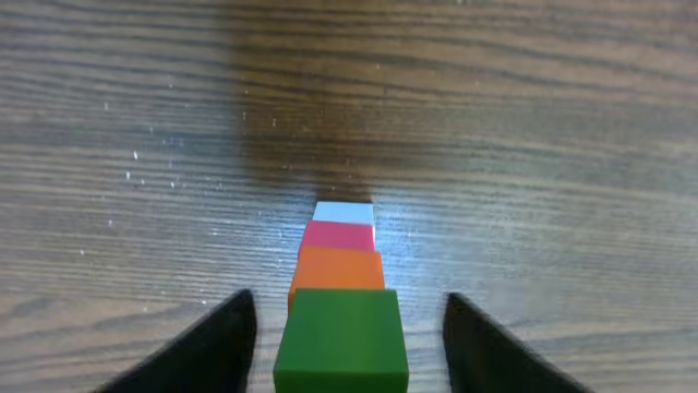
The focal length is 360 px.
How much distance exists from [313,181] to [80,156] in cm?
10.5

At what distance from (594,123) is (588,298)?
89mm

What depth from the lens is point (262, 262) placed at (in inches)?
6.94

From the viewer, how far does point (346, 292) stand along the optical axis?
0.09 meters

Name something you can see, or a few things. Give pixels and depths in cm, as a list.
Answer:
- orange cube (340,269): 10.4 cm
- green cube (340,332): 7.6 cm

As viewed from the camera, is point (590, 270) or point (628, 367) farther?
point (628, 367)

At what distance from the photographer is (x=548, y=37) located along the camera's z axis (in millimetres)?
140

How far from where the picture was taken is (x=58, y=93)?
5.90 inches

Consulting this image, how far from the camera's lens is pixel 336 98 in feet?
0.49

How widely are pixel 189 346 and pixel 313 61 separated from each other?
0.11 meters

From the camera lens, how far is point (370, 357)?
69 mm

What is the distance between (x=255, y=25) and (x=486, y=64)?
0.307 feet

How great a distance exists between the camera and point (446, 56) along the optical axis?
143 millimetres

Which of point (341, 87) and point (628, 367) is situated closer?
point (341, 87)

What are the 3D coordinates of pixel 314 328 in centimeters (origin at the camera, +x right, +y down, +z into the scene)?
(-0.7, 2.8, 7.9)

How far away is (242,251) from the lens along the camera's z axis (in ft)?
0.57

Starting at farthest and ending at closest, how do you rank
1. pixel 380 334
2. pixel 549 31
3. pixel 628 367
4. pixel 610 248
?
1. pixel 628 367
2. pixel 610 248
3. pixel 549 31
4. pixel 380 334

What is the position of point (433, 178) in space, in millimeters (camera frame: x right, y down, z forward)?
(39, -10, 160)
